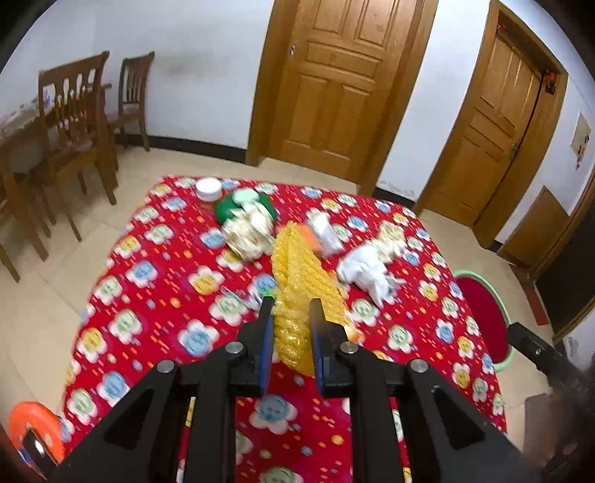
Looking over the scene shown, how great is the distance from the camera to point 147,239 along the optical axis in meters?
0.28

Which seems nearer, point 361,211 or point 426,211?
point 361,211

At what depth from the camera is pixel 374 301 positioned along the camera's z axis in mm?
278

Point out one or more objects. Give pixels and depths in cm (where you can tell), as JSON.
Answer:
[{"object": "red flowered tablecloth", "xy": [156, 282], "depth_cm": 23.5}, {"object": "green lid", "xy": [227, 209]}, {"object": "yellow foam net sleeve", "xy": [298, 282]}, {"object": "white jar", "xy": [207, 188], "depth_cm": 32.1}]

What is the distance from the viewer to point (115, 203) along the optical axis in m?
1.08

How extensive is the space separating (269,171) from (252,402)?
64.22 inches

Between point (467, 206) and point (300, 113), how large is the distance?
1.70 metres

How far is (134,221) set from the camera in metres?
0.29

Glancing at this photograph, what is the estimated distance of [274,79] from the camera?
126.9cm

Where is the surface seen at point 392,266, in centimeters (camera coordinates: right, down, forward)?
(15.3, 3.2, 33.4)

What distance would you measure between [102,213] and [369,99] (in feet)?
6.28

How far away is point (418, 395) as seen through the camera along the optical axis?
0.05 metres

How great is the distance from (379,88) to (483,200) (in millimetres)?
1396

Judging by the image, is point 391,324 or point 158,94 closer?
point 391,324

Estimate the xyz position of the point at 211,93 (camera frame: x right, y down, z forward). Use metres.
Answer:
(-0.600, -1.094, 1.289)

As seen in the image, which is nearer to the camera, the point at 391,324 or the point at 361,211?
the point at 391,324

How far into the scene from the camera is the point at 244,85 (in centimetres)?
123.4

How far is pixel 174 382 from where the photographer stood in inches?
2.20
